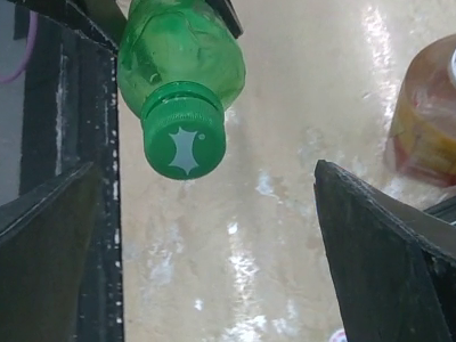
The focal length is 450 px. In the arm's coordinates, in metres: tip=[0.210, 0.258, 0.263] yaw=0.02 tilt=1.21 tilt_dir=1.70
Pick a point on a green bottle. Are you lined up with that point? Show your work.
Green bottle: at (180, 57)
Spot straight below the gripper: (211, 177)
Error right in the picture ≈ -0.015 m
Error up in the picture ≈ 0.050 m
Picture right, in the arm's axes = (cos(yaw), sin(yaw)) = (cos(0.02), sin(0.02)) = (1.000, 0.020)
Picture up, in the arm's axes = (-sin(yaw), cos(yaw)) = (-0.020, 1.000)
Move = error right × picture right + error up × picture up = -0.015 × (1.000, 0.020) + 0.050 × (-0.020, 1.000) = (-0.016, 0.050) m
Goal = tip + move = (0.210, 0.258) + (-0.016, 0.050) = (0.194, 0.308) m
Length of the move = √((-0.016)² + 0.050²) = 0.052 m
Lined up (within 0.02 m)? 0.052 ≥ 0.02, so no
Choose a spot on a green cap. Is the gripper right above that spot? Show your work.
Green cap: at (182, 114)
Spot straight below the gripper: (211, 177)
Error right in the picture ≈ -0.006 m
Error up in the picture ≈ 0.019 m
Picture right, in the arm's axes = (cos(yaw), sin(yaw)) = (cos(0.02), sin(0.02)) = (1.000, 0.020)
Picture up, in the arm's axes = (-sin(yaw), cos(yaw)) = (-0.020, 1.000)
Move = error right × picture right + error up × picture up = -0.006 × (1.000, 0.020) + 0.019 × (-0.020, 1.000) = (-0.006, 0.019) m
Goal = tip + move = (0.210, 0.258) + (-0.006, 0.019) = (0.204, 0.277) m
Length of the move = √((-0.006)² + 0.019²) = 0.01992 m
Lined up (within 0.02 m)? 0.01992 < 0.02, so yes
